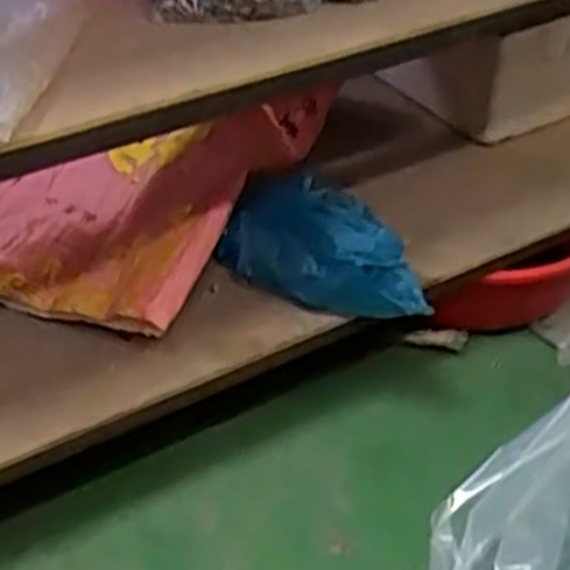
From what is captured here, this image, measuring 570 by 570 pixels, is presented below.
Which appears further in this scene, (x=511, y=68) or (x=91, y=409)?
(x=511, y=68)

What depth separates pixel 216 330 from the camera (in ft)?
3.703

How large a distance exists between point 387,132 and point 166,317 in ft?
2.086

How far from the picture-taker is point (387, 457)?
4.171 ft

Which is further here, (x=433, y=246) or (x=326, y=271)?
(x=433, y=246)

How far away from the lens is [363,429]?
1301mm

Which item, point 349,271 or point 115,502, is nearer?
point 349,271

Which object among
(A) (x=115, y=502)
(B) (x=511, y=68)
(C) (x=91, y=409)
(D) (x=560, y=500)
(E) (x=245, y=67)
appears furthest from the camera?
(B) (x=511, y=68)

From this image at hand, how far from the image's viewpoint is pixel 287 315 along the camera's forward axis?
3.802ft

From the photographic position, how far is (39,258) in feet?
3.972

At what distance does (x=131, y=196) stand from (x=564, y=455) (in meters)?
1.034

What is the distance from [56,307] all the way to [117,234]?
139 mm

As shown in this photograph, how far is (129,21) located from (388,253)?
41.2 cm

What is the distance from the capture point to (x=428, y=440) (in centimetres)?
128.1

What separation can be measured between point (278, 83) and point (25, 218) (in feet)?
1.811

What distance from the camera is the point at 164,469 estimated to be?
127.9 centimetres

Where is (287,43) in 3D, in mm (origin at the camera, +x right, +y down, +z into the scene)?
(3, -246, 908)

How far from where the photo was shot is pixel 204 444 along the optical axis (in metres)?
1.300

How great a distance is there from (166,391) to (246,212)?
0.789ft

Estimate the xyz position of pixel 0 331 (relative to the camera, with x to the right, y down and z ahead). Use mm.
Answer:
(-358, 60, 1123)

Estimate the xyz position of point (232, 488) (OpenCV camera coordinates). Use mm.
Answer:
(-73, 276, 1264)

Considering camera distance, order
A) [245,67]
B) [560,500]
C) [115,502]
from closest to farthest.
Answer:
[560,500] → [245,67] → [115,502]

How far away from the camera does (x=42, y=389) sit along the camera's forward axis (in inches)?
42.63
